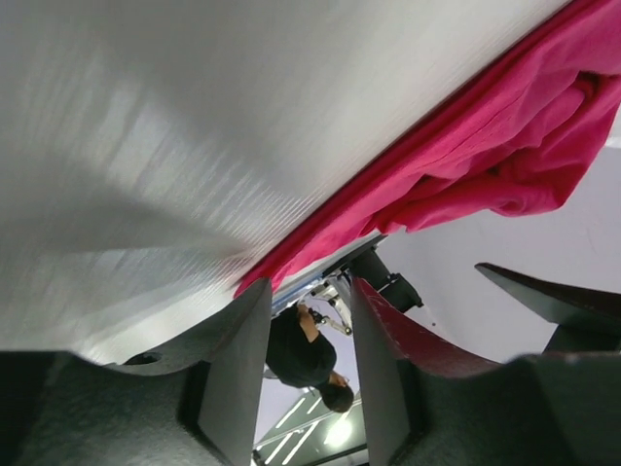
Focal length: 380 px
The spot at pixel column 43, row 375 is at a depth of 0.03 m.
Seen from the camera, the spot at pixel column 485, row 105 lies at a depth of 0.11 m.
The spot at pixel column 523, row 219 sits 0.81 m from the camera.
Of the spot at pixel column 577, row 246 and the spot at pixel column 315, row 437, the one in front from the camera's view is the spot at pixel column 577, row 246.
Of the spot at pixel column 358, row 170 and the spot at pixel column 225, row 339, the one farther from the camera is the spot at pixel column 358, row 170.
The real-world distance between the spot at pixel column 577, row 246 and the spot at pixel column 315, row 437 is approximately 2.04 m.
